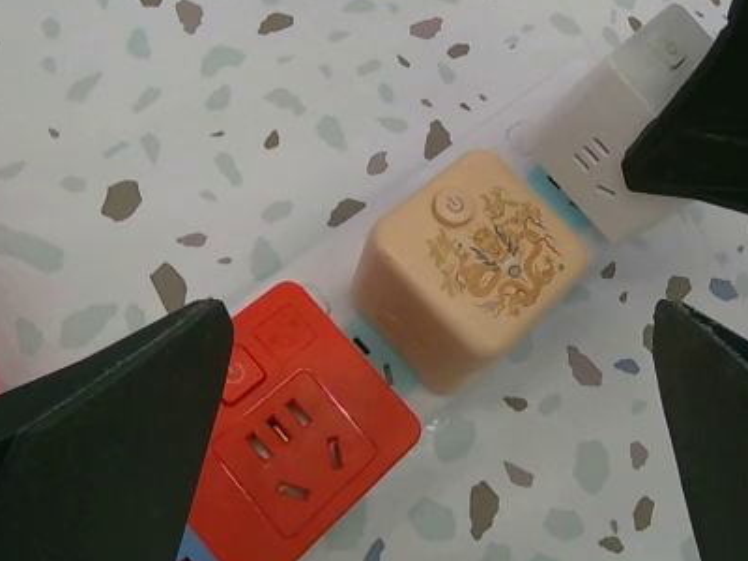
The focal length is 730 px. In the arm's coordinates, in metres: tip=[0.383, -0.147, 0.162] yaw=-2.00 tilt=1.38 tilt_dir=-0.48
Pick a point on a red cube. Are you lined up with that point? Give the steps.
Red cube: at (290, 421)
Going straight down, the gripper lands at: (392, 394)
Offset right in the image ≈ -0.027 m
Offset up in the image ≈ -0.009 m
Image right, in the arm's axes = (cos(yaw), sin(yaw)) = (cos(-2.00), sin(-2.00)) = (-0.416, -0.909)
Image up, in the arm's axes = (-sin(yaw), cos(yaw)) = (0.909, -0.416)
Move = offset right * image right + offset up * image up = -0.027 * (-0.416, -0.909) + (-0.009) * (0.909, -0.416) = (0.003, 0.028) m
Goal = tip + move = (0.383, -0.147) + (0.003, 0.028) = (0.386, -0.119) m
Length of the move = sqrt(0.003^2 + 0.028^2) = 0.028 m
Lined up (within 0.02 m)? 0.028 >= 0.02, so no
